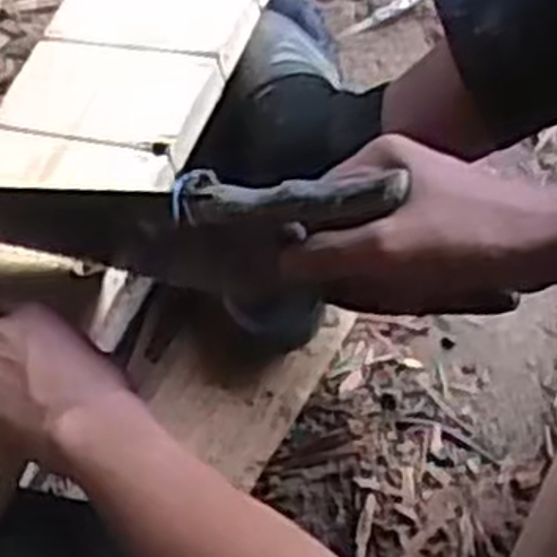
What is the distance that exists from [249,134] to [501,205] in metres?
0.257

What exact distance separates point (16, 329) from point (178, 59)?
0.706 feet

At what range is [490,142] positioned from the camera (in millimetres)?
627

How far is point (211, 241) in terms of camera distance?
0.534 meters

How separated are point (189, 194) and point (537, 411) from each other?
371 millimetres

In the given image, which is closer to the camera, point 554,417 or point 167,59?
point 167,59

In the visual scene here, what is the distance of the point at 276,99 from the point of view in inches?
26.82

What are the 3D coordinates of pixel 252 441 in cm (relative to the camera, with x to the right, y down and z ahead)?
(-1.6, 10.4, 69.2)

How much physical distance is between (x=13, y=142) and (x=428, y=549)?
375 millimetres

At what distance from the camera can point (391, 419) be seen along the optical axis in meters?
0.746

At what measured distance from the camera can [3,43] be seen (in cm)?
84.6

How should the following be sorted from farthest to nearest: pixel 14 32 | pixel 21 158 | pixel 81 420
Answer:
pixel 14 32
pixel 21 158
pixel 81 420

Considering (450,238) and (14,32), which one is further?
(14,32)

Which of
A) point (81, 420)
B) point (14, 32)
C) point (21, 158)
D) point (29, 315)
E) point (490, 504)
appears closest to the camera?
point (81, 420)

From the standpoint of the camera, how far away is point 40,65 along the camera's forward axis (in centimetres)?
68.8

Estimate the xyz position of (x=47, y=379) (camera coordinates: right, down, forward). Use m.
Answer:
(-0.113, 0.050, 0.526)

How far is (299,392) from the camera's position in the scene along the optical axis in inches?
28.10

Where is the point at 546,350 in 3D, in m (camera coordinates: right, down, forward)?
(0.188, 0.051, 0.787)

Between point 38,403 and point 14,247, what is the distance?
0.415 ft

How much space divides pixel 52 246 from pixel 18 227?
22 mm

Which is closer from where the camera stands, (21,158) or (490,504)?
(21,158)

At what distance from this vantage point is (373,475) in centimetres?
72.9

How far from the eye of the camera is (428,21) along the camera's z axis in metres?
0.874
